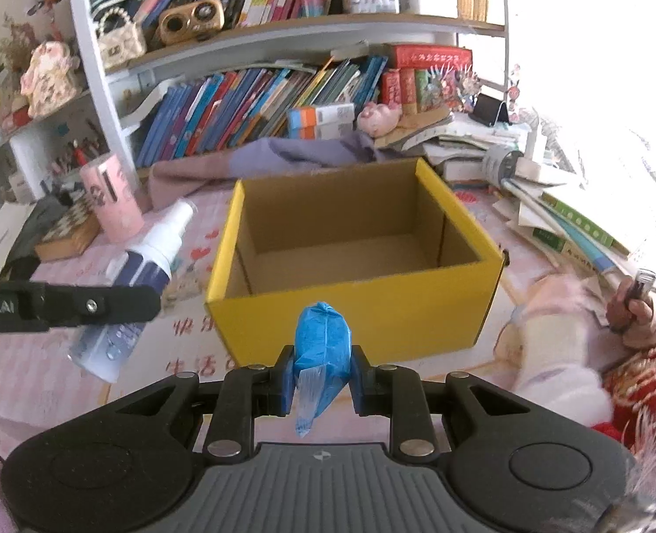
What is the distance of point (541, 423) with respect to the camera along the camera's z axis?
5.4cm

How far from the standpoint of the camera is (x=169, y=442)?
0.173ft

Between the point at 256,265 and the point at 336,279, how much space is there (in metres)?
0.112

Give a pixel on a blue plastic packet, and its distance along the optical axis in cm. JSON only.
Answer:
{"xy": [322, 347], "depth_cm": 12.8}

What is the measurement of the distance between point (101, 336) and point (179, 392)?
0.091 meters

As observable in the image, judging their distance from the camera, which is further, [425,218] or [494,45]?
[494,45]

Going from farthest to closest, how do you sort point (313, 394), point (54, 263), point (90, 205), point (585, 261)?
1. point (90, 205)
2. point (54, 263)
3. point (585, 261)
4. point (313, 394)

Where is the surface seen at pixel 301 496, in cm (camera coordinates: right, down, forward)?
(-0.4, 3.7, 4.3)

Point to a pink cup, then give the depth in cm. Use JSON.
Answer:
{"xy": [112, 199], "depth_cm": 48.5}

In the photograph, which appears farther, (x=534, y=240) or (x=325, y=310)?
(x=534, y=240)

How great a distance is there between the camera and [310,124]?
0.675 metres

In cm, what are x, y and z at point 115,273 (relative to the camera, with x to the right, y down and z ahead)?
(-11.2, 0.3, 14.7)

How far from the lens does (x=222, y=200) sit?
0.611 m

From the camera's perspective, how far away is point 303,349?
0.128m

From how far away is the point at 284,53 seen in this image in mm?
764

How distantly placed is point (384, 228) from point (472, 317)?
21.7 centimetres

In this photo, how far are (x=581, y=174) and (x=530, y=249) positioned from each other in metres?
0.658

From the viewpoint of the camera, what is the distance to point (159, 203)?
0.614 meters

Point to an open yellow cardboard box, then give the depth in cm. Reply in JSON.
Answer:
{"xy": [357, 308], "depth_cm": 25.1}

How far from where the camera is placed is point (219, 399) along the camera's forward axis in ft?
0.245
